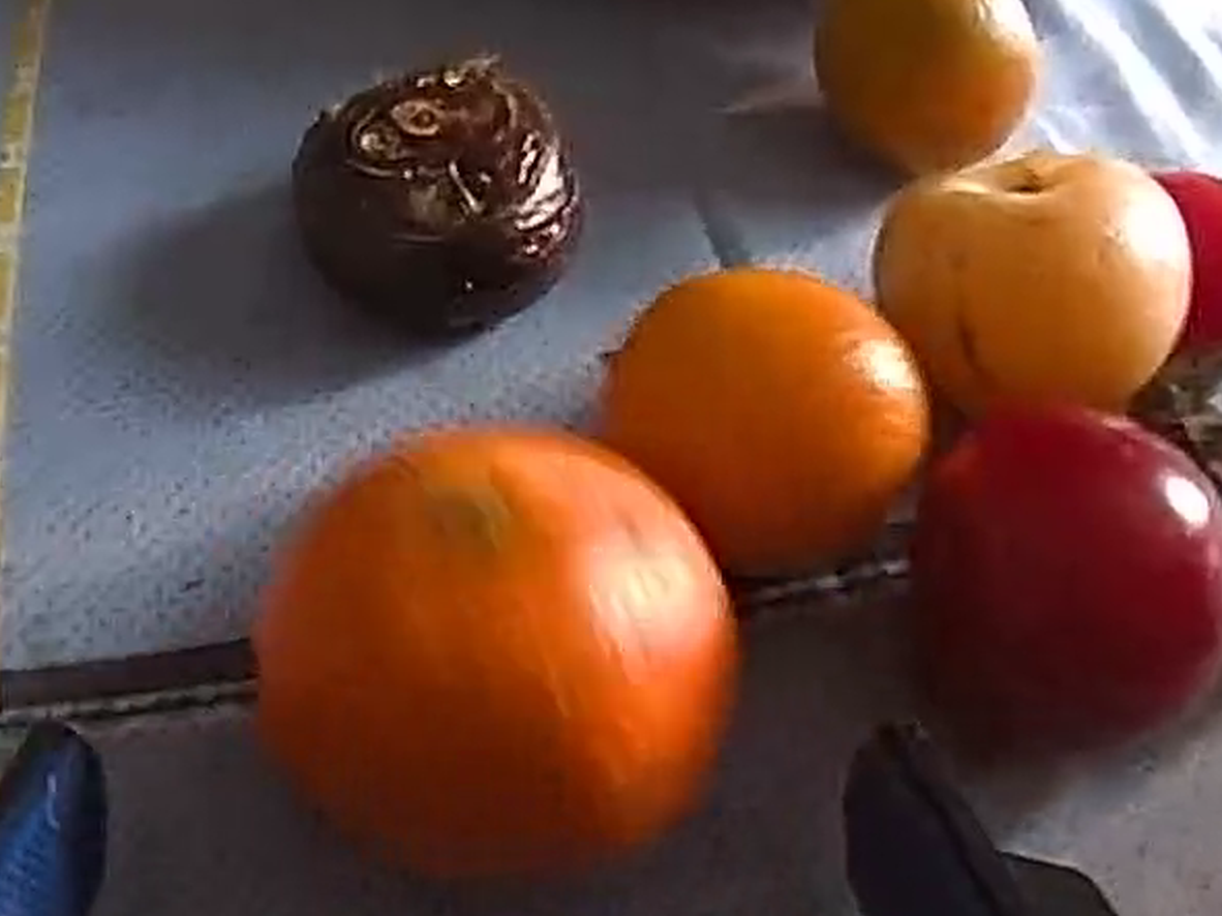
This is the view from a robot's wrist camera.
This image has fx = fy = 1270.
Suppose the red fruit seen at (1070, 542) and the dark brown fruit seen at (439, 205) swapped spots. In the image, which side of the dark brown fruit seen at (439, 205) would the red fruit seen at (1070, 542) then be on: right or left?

left

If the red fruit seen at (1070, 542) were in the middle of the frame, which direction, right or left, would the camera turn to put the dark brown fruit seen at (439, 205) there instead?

left

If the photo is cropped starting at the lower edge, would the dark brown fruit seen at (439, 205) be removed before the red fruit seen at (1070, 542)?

no

